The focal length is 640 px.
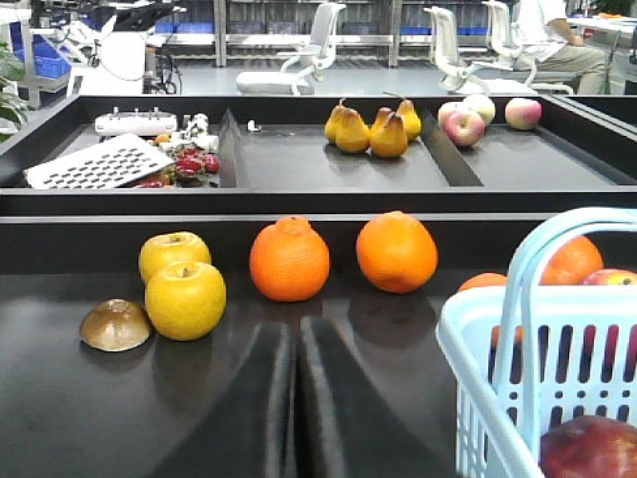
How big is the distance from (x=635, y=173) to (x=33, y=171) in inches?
42.18

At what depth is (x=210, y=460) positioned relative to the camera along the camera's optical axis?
7.6cm

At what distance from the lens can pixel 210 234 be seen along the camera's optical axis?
0.789 metres

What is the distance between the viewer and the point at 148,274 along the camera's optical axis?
2.315 feet

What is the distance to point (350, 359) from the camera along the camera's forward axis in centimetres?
10.1

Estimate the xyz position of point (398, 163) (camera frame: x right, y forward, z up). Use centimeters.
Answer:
(15.8, 127.4, 14.8)

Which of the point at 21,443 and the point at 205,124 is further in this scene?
the point at 205,124

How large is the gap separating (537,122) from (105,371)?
47.99 inches

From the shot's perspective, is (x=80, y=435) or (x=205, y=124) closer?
(x=80, y=435)

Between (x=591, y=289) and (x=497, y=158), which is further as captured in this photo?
(x=497, y=158)

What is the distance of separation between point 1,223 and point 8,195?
10.5 centimetres

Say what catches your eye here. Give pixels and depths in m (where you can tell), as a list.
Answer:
- black shelving [283,170]: 1.208 m
- seated person [558,9]

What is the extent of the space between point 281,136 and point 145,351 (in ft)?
2.861

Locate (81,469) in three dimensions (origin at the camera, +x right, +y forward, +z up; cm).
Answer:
(-17.5, 48.6, -17.0)

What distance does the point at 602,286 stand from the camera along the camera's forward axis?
45.7 centimetres

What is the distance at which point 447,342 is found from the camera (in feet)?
1.314

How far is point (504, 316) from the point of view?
0.334m

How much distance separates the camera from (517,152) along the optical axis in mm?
1366
